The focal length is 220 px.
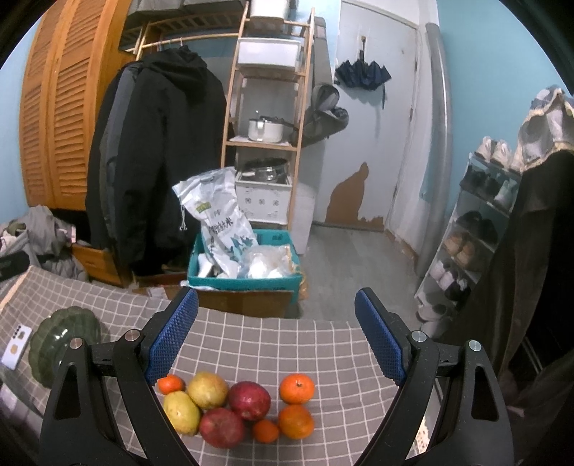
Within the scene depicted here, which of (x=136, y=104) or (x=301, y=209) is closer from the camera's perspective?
(x=136, y=104)

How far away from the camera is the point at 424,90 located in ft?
3.92

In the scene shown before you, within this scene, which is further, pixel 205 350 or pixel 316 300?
pixel 316 300

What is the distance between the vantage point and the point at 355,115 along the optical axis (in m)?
1.43

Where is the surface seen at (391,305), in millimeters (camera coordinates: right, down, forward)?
(640, 414, 1072)

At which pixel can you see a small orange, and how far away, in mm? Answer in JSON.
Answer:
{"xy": [171, 384], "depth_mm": 281}

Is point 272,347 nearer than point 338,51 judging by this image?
Yes

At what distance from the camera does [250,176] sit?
36.44 inches

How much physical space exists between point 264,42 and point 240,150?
0.58 metres

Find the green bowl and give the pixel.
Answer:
(61, 344)

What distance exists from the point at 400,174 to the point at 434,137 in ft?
1.56

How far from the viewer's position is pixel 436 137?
1.23 meters

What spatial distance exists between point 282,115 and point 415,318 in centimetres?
129.8

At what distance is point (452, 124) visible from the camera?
3.281ft

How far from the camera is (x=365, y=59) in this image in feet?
3.91

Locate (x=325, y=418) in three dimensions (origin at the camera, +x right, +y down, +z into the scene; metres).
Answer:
(0.087, 0.342, 0.290)

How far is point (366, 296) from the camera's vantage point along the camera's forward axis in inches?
3.89

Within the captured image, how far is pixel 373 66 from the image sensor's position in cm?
108.6

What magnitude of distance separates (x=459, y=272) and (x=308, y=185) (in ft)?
3.16
